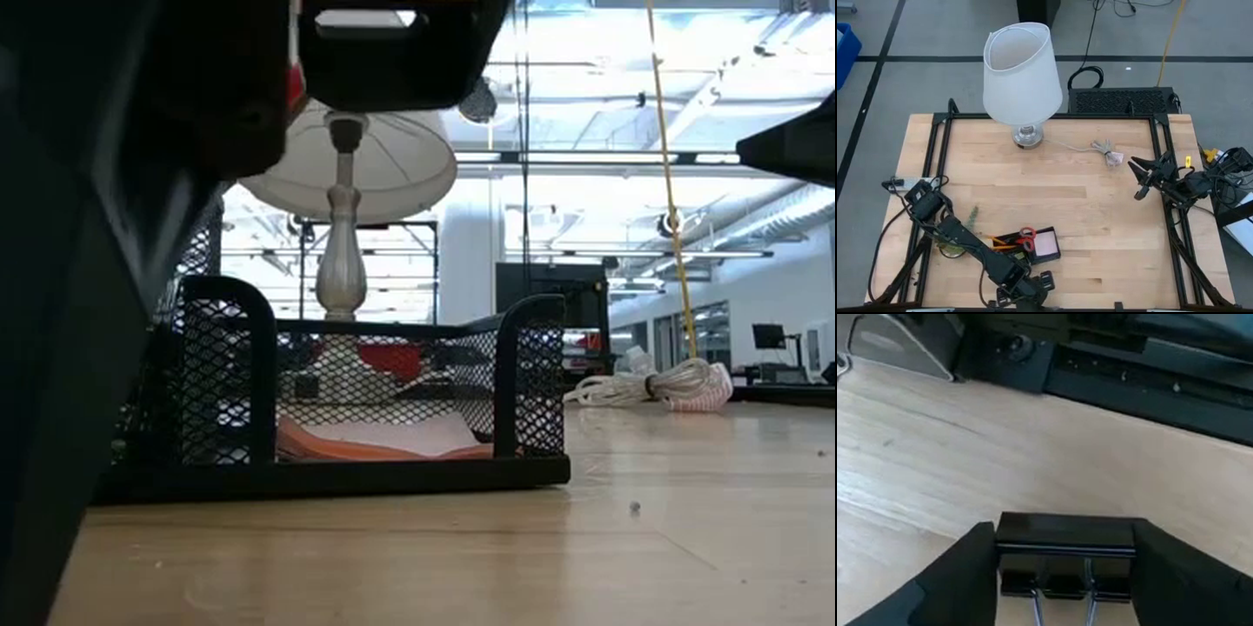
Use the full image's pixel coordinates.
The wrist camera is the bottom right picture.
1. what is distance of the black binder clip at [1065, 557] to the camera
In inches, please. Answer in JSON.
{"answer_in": 4}
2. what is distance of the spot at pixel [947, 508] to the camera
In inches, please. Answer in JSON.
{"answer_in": 5}
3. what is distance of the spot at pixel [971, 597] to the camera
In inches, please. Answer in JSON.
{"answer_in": 3}
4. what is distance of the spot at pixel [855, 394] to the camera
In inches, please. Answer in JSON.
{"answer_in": 5}
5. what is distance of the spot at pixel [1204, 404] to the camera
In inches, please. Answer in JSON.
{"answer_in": 4}
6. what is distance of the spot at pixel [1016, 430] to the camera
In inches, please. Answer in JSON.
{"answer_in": 4}
